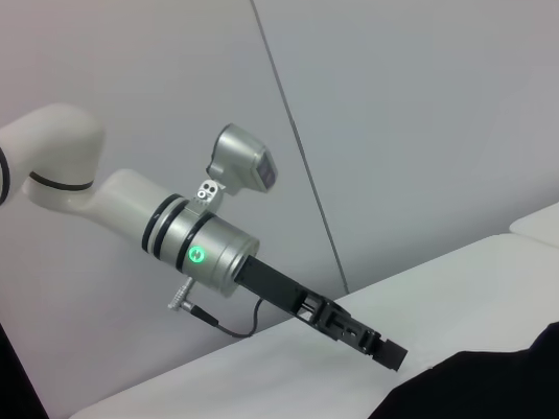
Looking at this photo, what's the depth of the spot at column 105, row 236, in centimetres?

80.0 centimetres from the camera.

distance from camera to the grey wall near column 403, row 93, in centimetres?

83.8 centimetres from the camera.

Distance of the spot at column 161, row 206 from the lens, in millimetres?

That's 536 millimetres.

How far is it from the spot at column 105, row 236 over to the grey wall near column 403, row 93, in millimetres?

Roughly 427 millimetres in a straight line.

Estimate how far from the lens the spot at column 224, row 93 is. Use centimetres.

It's about 79.9 centimetres away.

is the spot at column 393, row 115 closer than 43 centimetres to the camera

no

